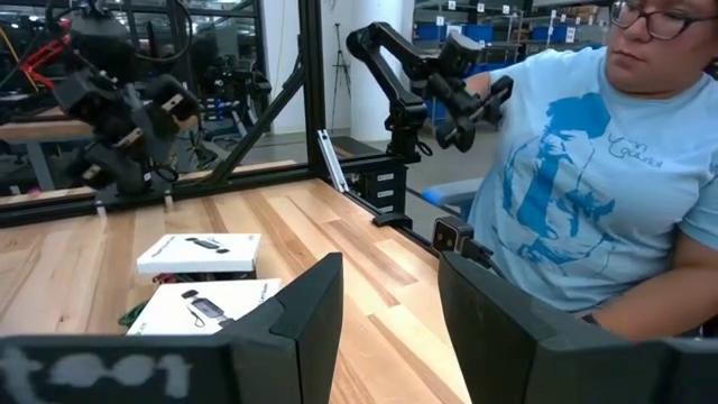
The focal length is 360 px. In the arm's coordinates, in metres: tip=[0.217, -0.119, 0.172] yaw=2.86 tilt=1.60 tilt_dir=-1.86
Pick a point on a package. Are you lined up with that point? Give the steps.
Package: at (185, 253)
Spot straight below the gripper: below the picture
Offset right in the picture: about -0.198 m
Offset up in the picture: about 0.251 m
Picture right, in the arm's axes = (cos(yaw), sin(yaw)) = (cos(2.86), sin(2.86)) = (-0.961, 0.278)
Picture up, in the arm's axes = (-sin(yaw), cos(yaw)) = (-0.278, -0.961)
Move = offset right * picture right + offset up * picture up = -0.198 * (-0.961, 0.278) + 0.251 * (-0.278, -0.961) = (0.120, -0.296) m
Target = tip + move = (0.217, -0.119) + (0.120, -0.296) = (0.337, -0.415) m
Length of the move = sqrt(0.120^2 + (-0.296)^2) = 0.319 m
Lined up (within 0.02 m)? 0.319 >= 0.02, so no
